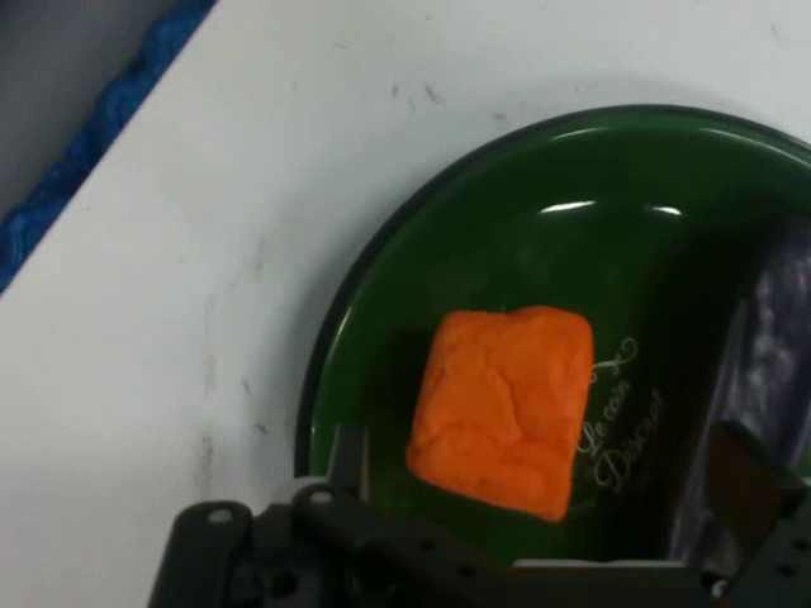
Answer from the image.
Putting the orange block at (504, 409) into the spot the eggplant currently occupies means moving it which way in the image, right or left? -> right
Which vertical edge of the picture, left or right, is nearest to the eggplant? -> right
